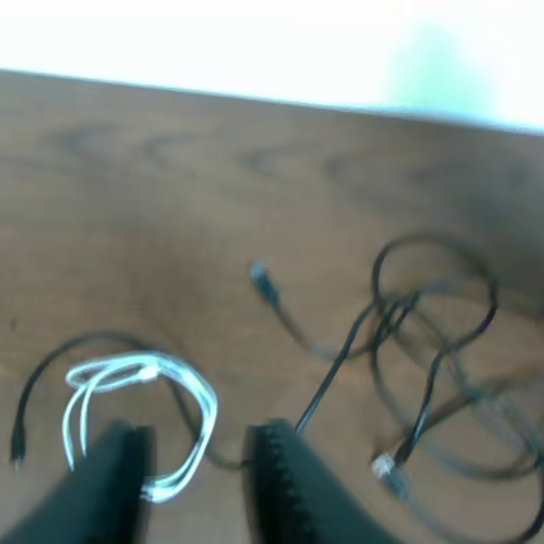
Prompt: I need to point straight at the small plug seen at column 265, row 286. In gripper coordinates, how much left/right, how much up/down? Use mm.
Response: The gripper should go 62 millimetres to the right and 145 millimetres down.

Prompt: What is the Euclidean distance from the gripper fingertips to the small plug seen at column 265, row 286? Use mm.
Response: That's about 378 millimetres.

